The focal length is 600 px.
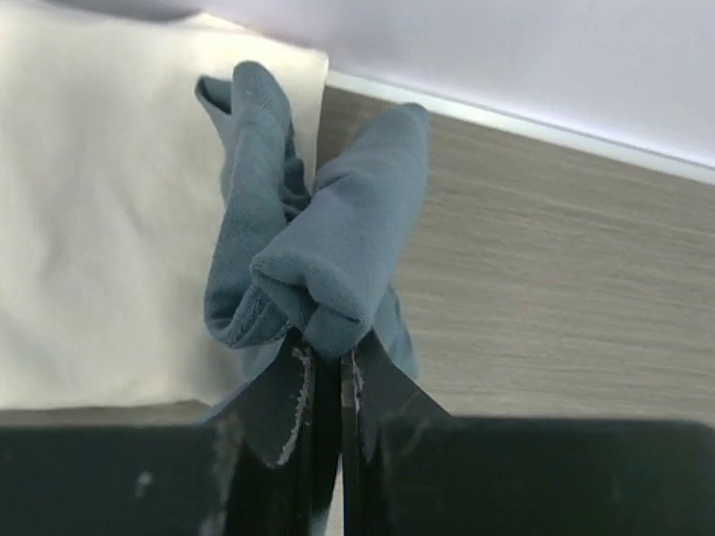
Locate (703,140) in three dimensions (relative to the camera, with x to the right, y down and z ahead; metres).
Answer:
(0.254, -0.094, 0.434)

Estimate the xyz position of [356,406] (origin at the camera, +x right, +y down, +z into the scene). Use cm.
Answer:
(0.0, 2.0, 8.6)

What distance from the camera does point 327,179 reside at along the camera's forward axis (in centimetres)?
14.6

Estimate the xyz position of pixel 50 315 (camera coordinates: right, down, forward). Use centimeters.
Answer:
(-16.1, 2.5, 30.9)

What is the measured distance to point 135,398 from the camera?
32.0 centimetres

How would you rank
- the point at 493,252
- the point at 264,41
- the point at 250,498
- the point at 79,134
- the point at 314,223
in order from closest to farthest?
the point at 250,498 → the point at 314,223 → the point at 79,134 → the point at 264,41 → the point at 493,252

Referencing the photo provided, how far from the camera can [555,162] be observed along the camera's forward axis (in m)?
0.433

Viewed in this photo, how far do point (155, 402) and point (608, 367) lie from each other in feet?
1.028

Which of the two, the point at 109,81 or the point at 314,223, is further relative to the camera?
the point at 109,81

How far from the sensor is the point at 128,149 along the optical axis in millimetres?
324

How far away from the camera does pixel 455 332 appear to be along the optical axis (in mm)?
403

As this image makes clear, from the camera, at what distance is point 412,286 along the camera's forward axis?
1.301 ft

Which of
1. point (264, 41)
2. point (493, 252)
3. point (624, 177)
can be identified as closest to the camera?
point (264, 41)

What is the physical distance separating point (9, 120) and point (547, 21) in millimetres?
288

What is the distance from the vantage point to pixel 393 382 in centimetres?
9.7

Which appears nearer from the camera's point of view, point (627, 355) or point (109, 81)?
point (109, 81)

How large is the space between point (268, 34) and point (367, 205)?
25.7cm

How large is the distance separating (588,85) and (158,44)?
0.261m

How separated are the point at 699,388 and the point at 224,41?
1.386 ft

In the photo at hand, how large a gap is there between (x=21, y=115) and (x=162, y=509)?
0.342 m

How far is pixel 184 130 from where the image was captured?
33.0 centimetres

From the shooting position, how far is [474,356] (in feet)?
1.334

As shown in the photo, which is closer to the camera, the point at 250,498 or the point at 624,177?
the point at 250,498
